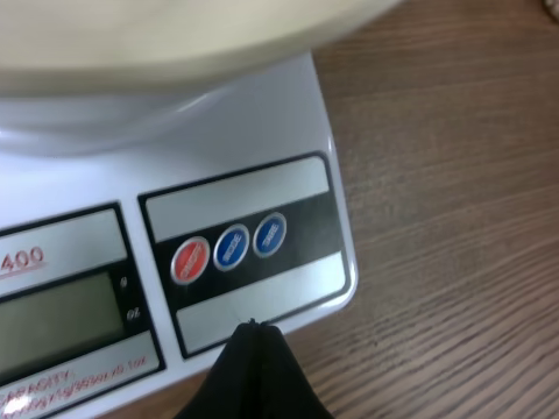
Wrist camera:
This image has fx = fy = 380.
- the spot at pixel (268, 331) camera range (inches): 3.5
- greater camera distance (the spot at pixel (391, 25), the spot at pixel (547, 338)): spot at pixel (547, 338)
- range to the spot at pixel (297, 73) (inches): 5.3
- the spot at pixel (80, 397) range from camera (inches): 4.2
- sensor-to-spot at pixel (111, 306) distance (inches): 4.3
- the spot at pixel (111, 306) / the spot at pixel (80, 397) distance (inches): 1.1
- camera range to the spot at pixel (121, 388) (inches): 4.4
